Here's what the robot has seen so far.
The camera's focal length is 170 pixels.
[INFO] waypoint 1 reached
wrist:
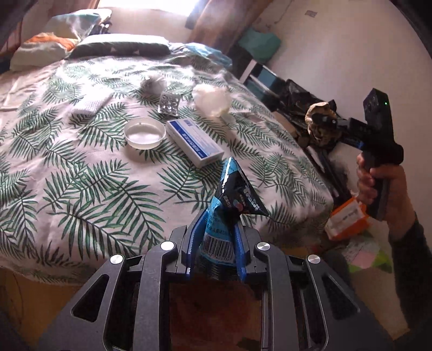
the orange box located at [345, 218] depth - 31 inches.
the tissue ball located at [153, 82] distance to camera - 16 inches.
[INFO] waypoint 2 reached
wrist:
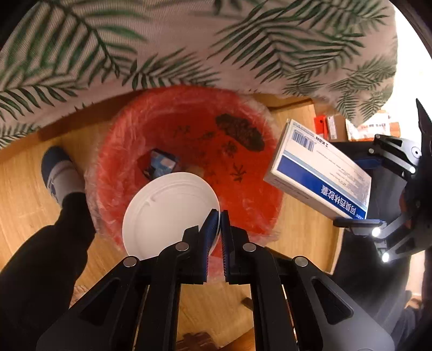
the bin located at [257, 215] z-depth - 13 inches.
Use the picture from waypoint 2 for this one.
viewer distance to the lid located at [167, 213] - 6 inches.
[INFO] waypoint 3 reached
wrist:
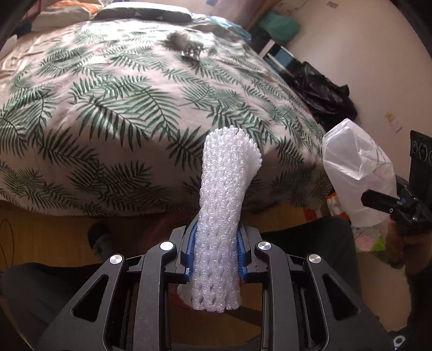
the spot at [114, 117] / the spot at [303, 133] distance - 19 inches.
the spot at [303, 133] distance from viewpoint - 17 inches.
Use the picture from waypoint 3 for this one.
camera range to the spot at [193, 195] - 14 inches.
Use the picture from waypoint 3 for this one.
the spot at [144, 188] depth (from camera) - 11 inches.
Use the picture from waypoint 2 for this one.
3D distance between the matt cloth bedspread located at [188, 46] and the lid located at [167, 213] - 5 inches.
